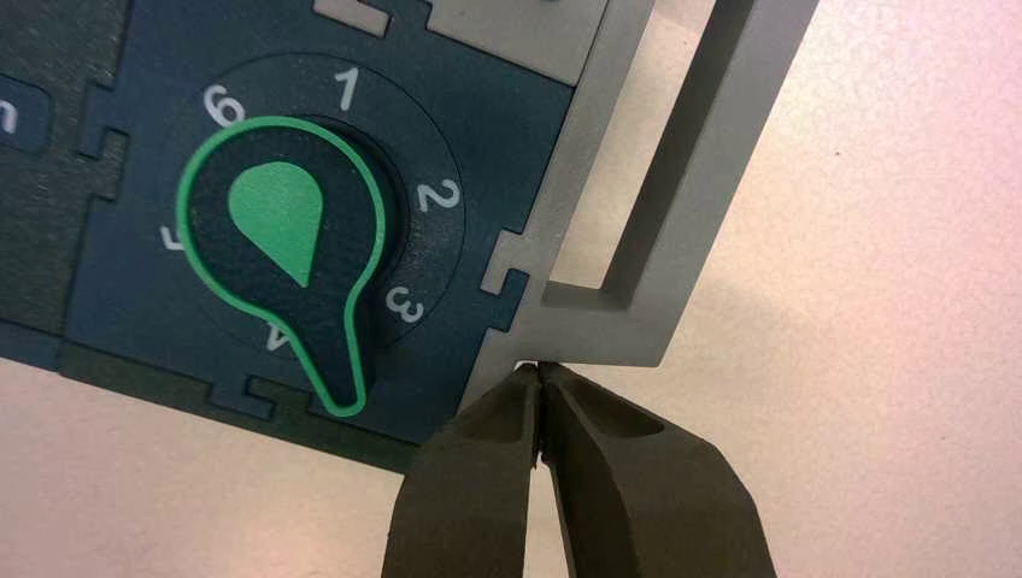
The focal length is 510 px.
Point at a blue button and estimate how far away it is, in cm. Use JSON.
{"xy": [27, 107], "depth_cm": 11.2}
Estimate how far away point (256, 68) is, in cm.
11.1
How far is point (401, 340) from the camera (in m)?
0.129
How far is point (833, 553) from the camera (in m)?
0.251
